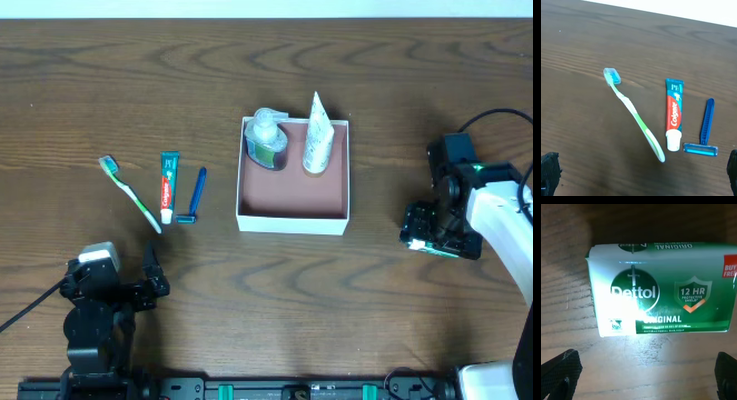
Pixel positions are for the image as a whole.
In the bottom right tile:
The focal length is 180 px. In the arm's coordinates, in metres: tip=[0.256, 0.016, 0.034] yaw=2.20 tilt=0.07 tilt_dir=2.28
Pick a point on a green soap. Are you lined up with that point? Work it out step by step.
Green soap: pixel (665, 288)
Spot straight below the gripper: (642, 339)
Gap right in the image ≈ 0.013 m
Gap up in the image ≈ 0.036 m
Image right, in the arm's axes = (cos(yaw), sin(yaw)) = (cos(2.20), sin(2.20)) = (-0.589, 0.808)
Image up, in the arm's axes = (-sin(yaw), cos(yaw)) = (-0.808, -0.589)
Move = gap right * image right + gap up * image up = 0.013 * (-0.589, 0.808) + 0.036 * (-0.808, -0.589) = (-0.037, -0.011) m
Target = tip + move = (0.256, 0.016) + (-0.037, -0.011) = (0.219, 0.005) m
Length of the move = sqrt((-0.037)^2 + (-0.011)^2) = 0.039 m
Lined up (within 0.02 m)? 0.039 >= 0.02, so no
